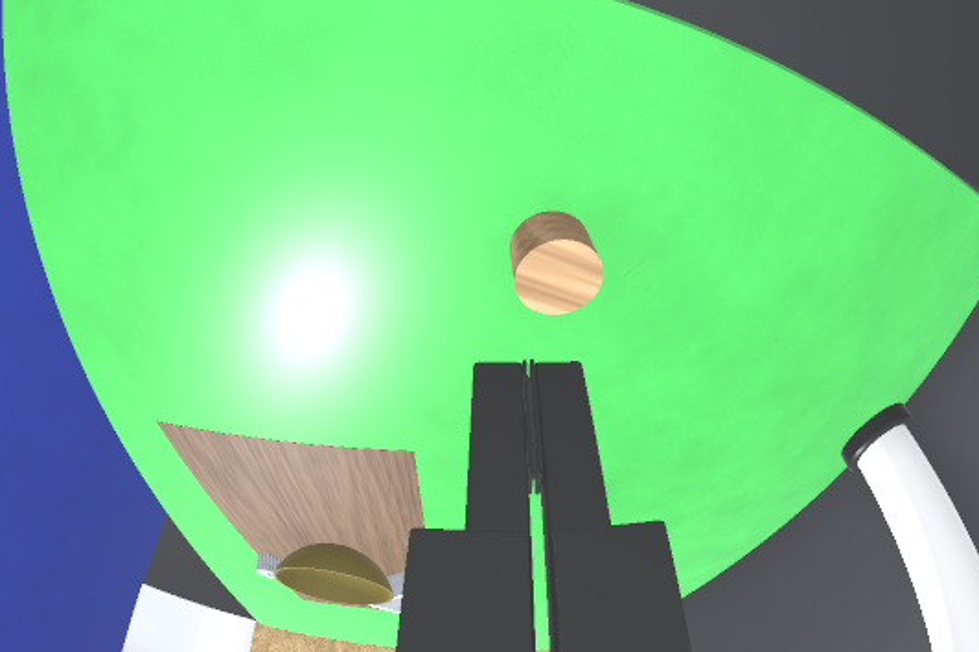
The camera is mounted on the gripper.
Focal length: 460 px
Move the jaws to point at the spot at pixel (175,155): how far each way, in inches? left by 6.1 inches, then up by 1.8 inches
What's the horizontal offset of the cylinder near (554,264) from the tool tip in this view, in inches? right by 0.6 inches
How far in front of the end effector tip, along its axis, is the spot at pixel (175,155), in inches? approximately 3.0 inches
